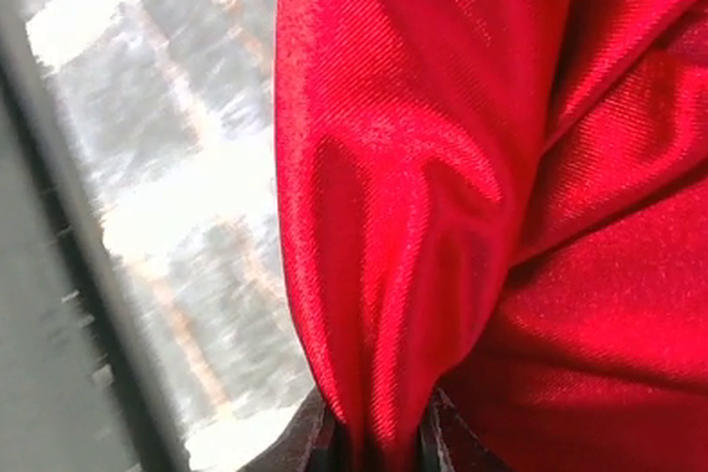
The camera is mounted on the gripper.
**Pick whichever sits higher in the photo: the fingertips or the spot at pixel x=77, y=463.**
In the photo, the fingertips appear higher than the spot at pixel x=77, y=463.

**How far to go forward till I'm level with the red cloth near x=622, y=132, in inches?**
The gripper's remaining advance to be level with the red cloth near x=622, y=132 is 0.6 inches.

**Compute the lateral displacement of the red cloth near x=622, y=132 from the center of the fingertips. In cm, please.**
The arm's lateral step to align the jaws with the red cloth near x=622, y=132 is 4.0 centimetres to the right.

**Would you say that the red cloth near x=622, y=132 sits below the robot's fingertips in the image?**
No.

